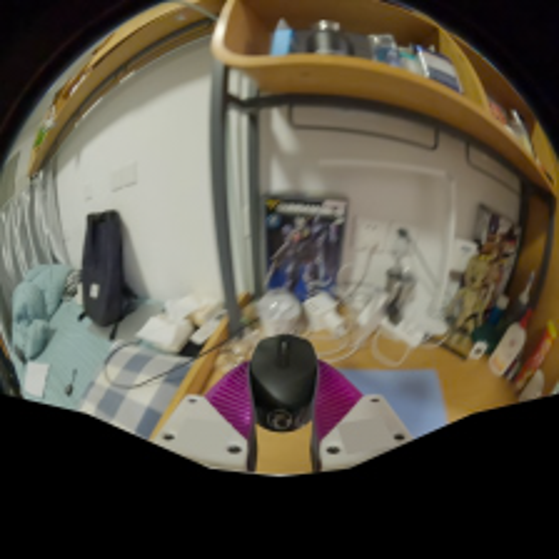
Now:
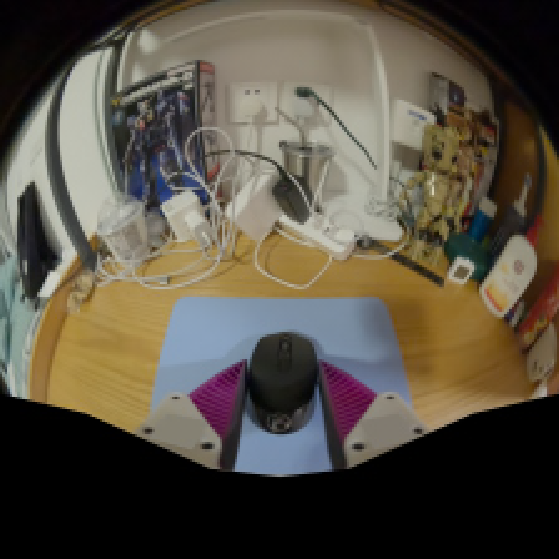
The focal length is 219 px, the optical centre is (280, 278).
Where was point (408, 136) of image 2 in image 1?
[459, 263]
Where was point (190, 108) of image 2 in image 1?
[338, 239]
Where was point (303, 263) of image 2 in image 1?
[395, 350]
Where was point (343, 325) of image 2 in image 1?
[416, 384]
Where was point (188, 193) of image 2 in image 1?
[324, 297]
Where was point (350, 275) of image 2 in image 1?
[419, 357]
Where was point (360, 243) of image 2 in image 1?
[425, 337]
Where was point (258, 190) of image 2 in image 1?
[378, 308]
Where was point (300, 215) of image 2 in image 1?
[396, 322]
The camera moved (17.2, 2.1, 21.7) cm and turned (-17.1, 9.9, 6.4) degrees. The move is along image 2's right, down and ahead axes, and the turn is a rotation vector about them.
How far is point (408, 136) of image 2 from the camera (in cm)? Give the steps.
Match in image 1: (459, 263)
Lens distortion: too large to triangulate
Depth by eye ≈ 27.5 cm
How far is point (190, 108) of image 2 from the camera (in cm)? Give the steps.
Match in image 1: (338, 239)
Lens distortion: too large to triangulate
Depth by eye ≈ 23.7 cm
